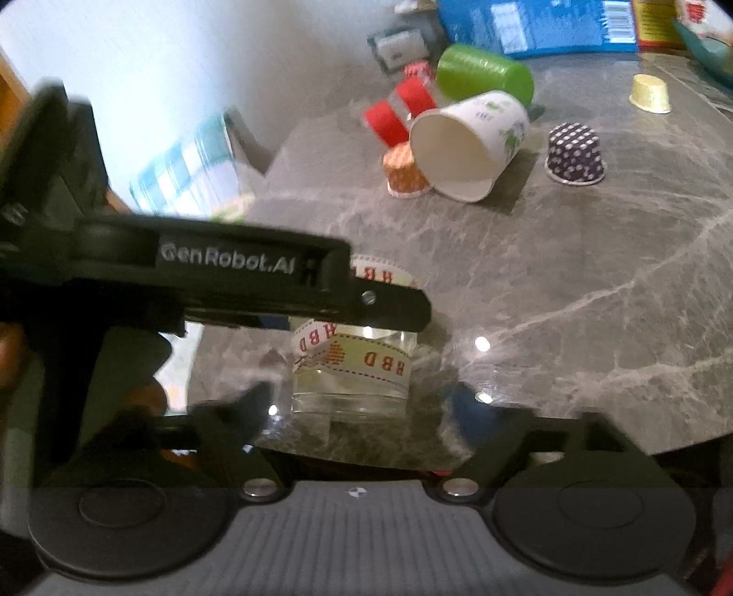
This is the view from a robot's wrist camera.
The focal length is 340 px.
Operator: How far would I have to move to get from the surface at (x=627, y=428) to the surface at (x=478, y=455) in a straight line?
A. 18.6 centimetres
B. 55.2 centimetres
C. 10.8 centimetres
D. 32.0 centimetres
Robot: C
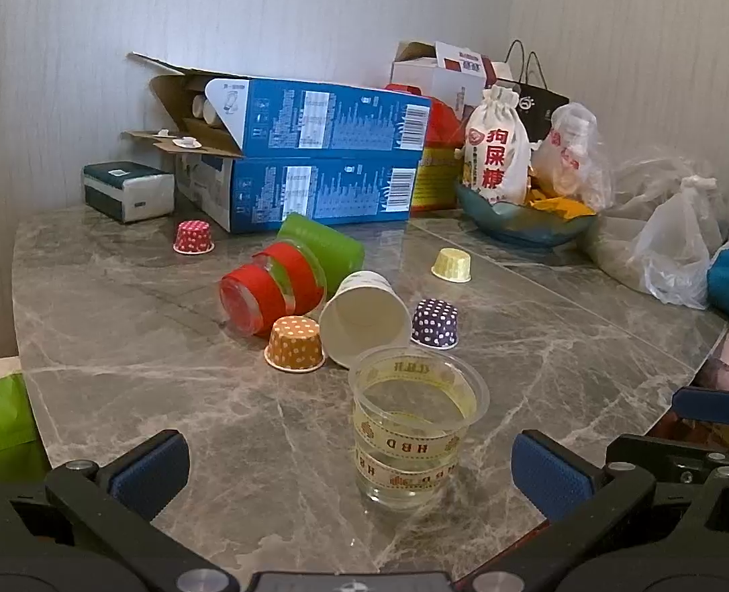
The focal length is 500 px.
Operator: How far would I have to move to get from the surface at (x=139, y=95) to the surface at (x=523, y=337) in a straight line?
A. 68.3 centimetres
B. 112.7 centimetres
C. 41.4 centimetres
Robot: A
